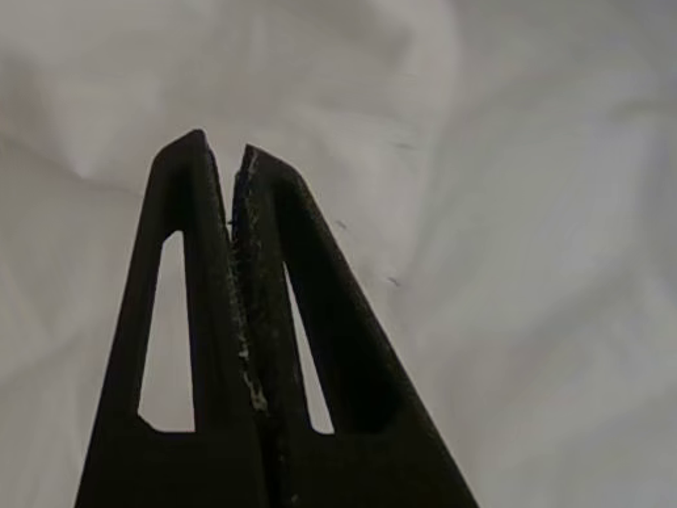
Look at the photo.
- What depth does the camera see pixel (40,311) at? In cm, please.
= 28.7
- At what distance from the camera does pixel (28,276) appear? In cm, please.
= 28.8
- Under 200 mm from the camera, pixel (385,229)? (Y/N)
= N
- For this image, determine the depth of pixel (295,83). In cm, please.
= 25.0
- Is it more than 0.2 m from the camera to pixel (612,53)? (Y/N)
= Y
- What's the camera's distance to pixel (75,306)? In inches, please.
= 11.3
